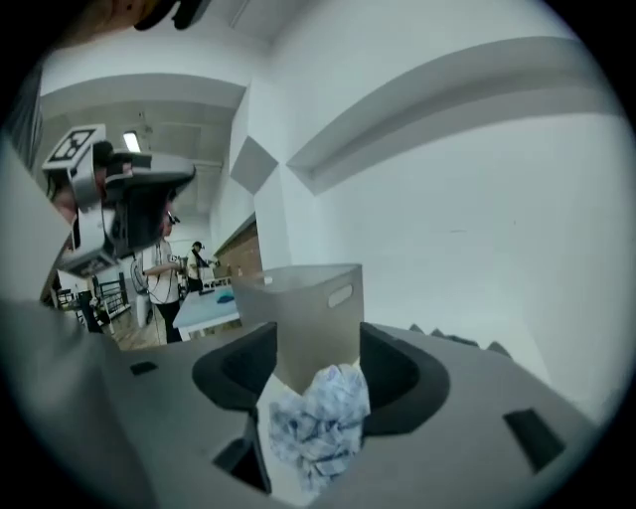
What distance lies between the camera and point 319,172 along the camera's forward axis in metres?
0.70

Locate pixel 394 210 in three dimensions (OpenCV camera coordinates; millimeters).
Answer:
(266, -149, 479)

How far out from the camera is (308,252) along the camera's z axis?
0.69 metres

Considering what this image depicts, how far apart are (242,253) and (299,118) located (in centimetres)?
156.9

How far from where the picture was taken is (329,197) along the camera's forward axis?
0.67 m

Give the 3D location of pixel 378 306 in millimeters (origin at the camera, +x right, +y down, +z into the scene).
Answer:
(245, 217, 563)

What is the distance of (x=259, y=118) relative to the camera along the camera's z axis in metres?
0.58

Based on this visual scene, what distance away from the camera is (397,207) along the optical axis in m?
0.47

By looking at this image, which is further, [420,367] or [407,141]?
[407,141]

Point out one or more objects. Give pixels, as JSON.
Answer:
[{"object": "basket", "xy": [308, 318]}, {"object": "cloth", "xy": [318, 423]}]

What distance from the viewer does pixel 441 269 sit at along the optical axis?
389 millimetres

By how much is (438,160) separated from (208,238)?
5046 millimetres

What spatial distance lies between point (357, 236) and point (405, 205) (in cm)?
22.2

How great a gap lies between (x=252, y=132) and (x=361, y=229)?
668 millimetres

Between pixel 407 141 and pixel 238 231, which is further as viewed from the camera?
pixel 238 231

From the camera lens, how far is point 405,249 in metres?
0.47

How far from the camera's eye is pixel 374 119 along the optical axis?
420 mm

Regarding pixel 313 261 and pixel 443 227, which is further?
pixel 313 261
